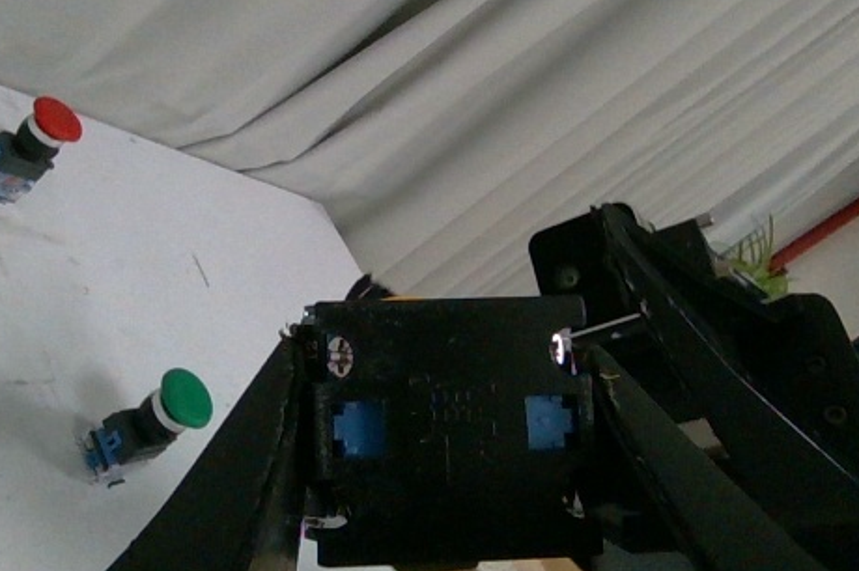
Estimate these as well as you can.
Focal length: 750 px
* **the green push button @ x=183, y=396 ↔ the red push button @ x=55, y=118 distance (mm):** 209
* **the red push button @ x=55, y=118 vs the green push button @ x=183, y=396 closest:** green push button
